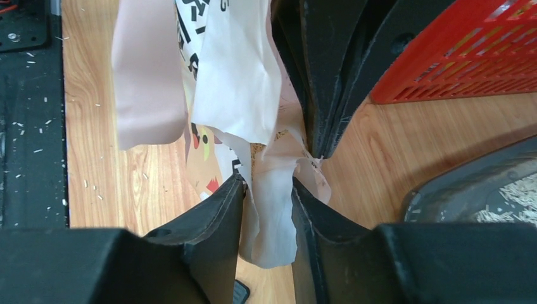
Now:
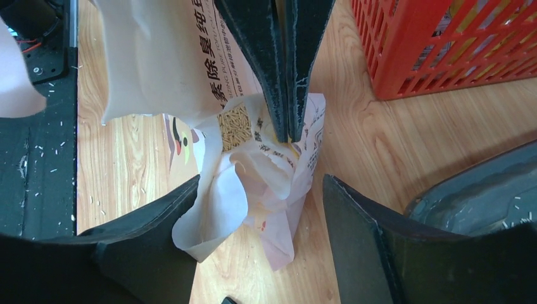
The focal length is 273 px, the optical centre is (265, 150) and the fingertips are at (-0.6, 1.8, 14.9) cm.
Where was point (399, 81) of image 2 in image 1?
[400, 89]
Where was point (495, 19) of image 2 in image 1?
[490, 49]
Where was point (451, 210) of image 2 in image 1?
[443, 202]
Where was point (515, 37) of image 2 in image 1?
[498, 63]
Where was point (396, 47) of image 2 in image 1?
[409, 61]
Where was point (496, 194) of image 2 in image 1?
[476, 189]
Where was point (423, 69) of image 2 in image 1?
[422, 81]
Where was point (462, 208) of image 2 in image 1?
[451, 200]
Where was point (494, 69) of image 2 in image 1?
[471, 87]
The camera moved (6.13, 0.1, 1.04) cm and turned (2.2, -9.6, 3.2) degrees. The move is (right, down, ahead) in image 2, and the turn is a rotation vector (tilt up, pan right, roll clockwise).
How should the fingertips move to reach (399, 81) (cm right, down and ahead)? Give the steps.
Same point in image 1: (400, 89)
Lens distortion: small
With the camera's turn undone = (400, 89) rotated by (-2.2, 9.6, -3.2) degrees = (457, 85)
Disparity in x = 457 − 399 = 58 px
Pixels from centre = 457 − 265 = 192 px
Depth = (focal length × move right − pixels from centre × move ahead) ÷ disparity = (273 × 6.13 − 192 × 1.04) ÷ 58 = (1673.49 − 199.68) ÷ 58 = 1473.81 ÷ 58 = 25.4 cm
Right of the camera ≈ 12.6 cm
Down from the camera ≈ -6.5 cm
Offset = (right, down, depth) − fingertips = (12.6, -6.5, 25.4) − (-0.6, 1.8, 14.9) = (13.2, -8.3, 10.5) cm
If I closed now, would that point be between the fingertips? no
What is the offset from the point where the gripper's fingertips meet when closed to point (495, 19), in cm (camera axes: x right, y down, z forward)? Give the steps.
Same point in image 1: (490, 49)
Lens distortion: small
With the camera's turn undone = (490, 49) rotated by (-2.2, 9.6, -3.2) degrees = (568, 29)
Disparity in x = 568 − 495 = 73 px
Pixels from centre = 568 − 265 = 303 px
Depth = (focal length × move right − pixels from centre × move ahead) ÷ disparity = (273 × 6.13 − 303 × 1.04) ÷ 73 = (1673.49 − 315.12) ÷ 73 = 1358.37 ÷ 73 = 18.6 cm
Right of the camera ≈ 15.9 cm
Down from the camera ≈ -9.1 cm
Offset = (right, down, depth) − fingertips = (15.9, -9.1, 18.6) − (-0.6, 1.8, 14.9) = (16.5, -10.9, 3.7) cm
If I closed now, would that point be between the fingertips? no
